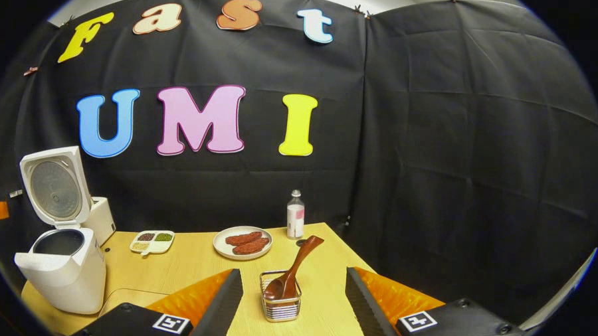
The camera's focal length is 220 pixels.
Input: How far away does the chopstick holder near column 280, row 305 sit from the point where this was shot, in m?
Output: 0.320 metres
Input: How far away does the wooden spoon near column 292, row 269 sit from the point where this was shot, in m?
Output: 0.391 metres
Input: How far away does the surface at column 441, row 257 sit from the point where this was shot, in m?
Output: 0.666 metres
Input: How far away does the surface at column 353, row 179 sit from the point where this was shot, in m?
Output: 1.119 metres
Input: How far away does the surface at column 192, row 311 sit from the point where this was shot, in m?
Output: 0.072 metres
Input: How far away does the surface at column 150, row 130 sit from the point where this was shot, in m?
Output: 0.680 metres
